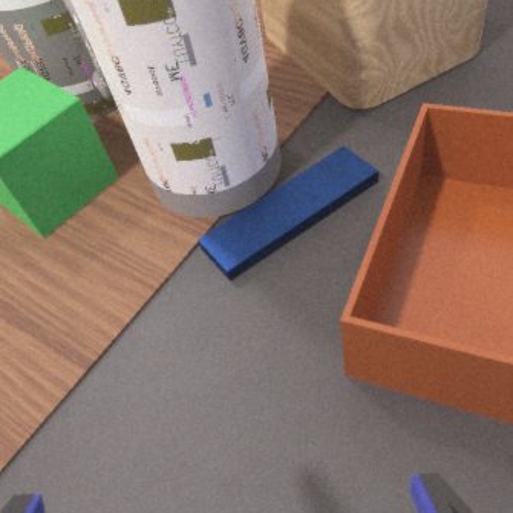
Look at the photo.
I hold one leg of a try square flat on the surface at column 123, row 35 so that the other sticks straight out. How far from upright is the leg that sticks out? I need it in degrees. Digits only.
90
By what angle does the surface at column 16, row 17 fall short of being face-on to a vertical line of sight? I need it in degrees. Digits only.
87
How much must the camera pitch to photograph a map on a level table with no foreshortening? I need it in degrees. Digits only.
40
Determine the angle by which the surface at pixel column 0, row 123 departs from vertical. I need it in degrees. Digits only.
90
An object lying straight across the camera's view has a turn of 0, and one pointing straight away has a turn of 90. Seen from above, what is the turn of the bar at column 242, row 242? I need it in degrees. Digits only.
35
